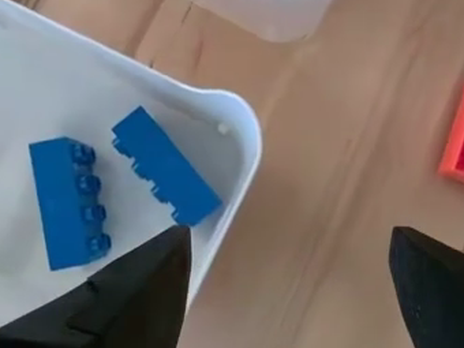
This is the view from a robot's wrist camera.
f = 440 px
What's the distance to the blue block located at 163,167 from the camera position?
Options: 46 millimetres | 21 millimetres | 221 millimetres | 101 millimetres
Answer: 221 millimetres
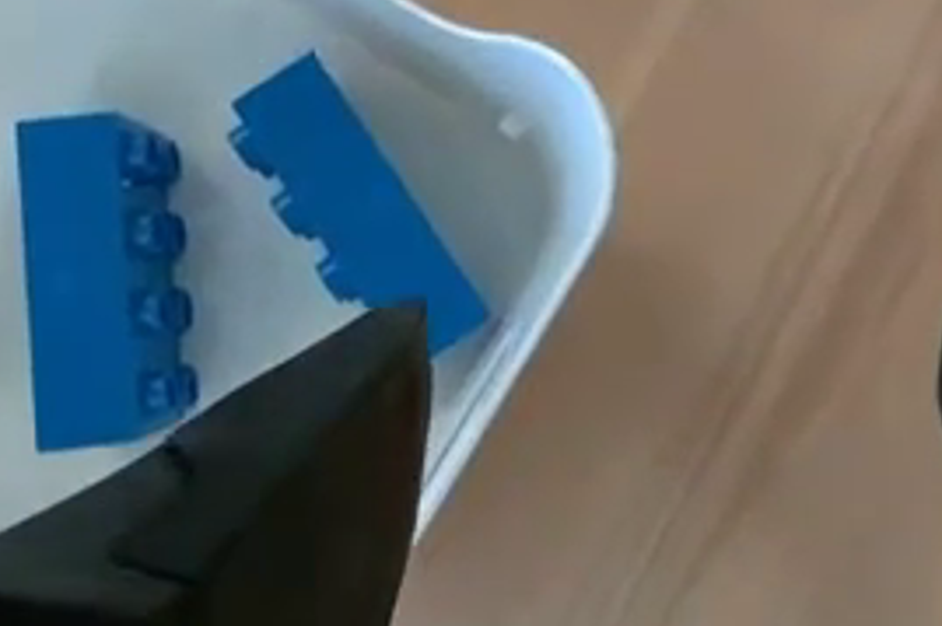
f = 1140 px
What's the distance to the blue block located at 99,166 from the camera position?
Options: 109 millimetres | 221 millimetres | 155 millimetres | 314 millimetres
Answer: 221 millimetres
